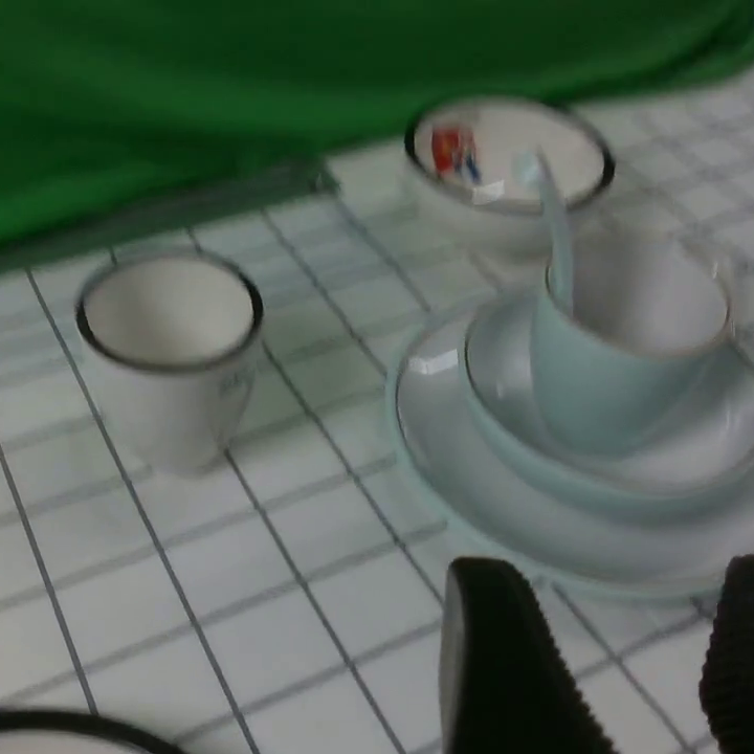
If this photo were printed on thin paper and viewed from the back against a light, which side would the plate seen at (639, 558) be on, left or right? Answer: left
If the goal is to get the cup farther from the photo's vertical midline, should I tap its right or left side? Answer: right
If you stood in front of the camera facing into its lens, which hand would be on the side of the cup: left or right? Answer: right
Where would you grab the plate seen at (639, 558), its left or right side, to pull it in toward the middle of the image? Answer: left
